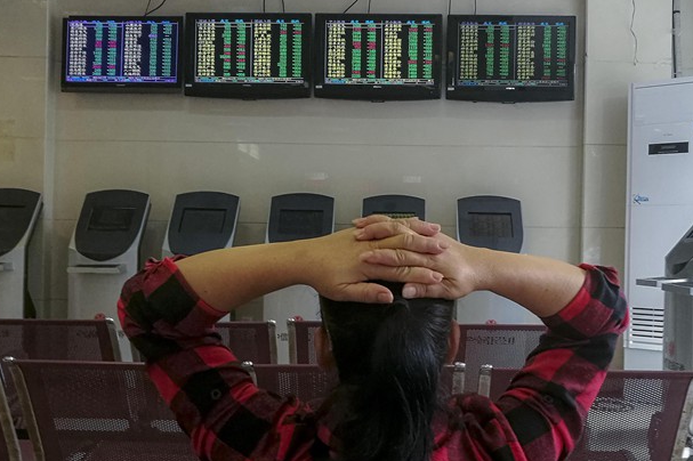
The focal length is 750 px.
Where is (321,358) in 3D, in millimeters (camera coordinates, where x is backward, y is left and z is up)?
(-907, 30, -155)

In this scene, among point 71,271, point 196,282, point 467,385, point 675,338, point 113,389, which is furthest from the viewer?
point 71,271

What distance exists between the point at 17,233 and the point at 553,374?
15.0ft

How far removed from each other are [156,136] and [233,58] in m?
0.81

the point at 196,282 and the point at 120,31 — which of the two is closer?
the point at 196,282

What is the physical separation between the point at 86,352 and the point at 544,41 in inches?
150

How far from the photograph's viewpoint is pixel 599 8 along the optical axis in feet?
17.0

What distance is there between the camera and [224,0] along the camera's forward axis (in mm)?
5332

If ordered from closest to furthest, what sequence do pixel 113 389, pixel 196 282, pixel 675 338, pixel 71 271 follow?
pixel 196 282 < pixel 113 389 < pixel 675 338 < pixel 71 271

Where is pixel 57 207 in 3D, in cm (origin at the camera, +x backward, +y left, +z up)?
(-534, 207, 17)

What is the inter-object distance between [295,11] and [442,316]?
15.7ft

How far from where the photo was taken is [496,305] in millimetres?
4695

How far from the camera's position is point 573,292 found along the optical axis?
91cm

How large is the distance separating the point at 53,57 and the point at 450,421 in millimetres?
5117

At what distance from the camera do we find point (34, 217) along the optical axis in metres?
4.93

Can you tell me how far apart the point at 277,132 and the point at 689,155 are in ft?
8.77

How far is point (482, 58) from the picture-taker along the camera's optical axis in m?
5.02

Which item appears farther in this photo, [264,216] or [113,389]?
[264,216]

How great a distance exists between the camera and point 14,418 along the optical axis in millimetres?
2283

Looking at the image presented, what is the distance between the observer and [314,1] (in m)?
5.31

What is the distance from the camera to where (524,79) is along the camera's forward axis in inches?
197

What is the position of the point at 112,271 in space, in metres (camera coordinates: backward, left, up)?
(-4.63, 1.45, -0.25)

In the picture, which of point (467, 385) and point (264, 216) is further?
point (264, 216)
